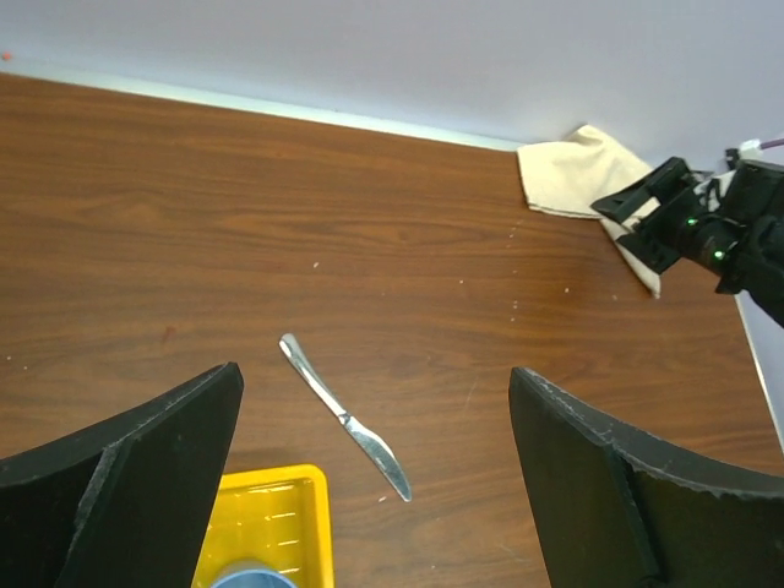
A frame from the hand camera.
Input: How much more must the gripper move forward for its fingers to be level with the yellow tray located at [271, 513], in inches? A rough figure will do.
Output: 3 inches.
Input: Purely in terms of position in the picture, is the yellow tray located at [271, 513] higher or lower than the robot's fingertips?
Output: Lower.
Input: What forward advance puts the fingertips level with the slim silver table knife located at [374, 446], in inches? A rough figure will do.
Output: 6 inches.
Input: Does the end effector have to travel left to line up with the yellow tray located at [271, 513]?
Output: Yes.
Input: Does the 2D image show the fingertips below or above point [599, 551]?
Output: Above.
